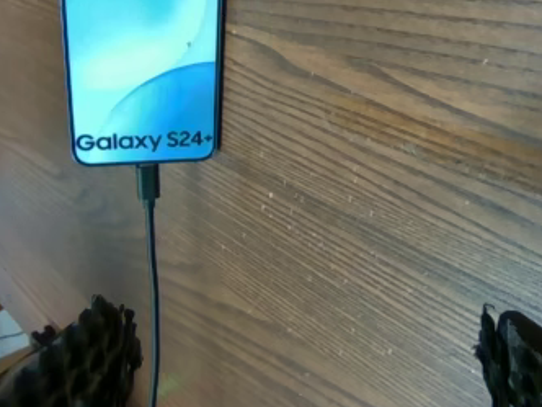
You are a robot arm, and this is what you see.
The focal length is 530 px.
Straight-line range from the fingertips to the phone: 22 cm.
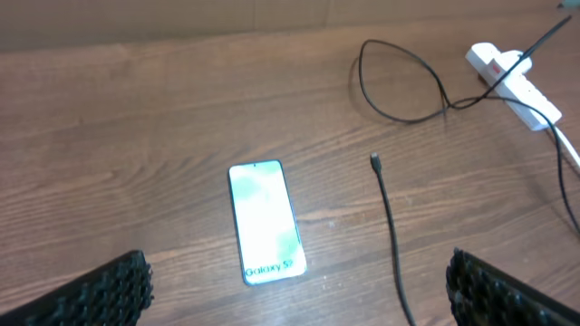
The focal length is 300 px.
Straight-line range from the fingertips to the phone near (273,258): 27 cm.
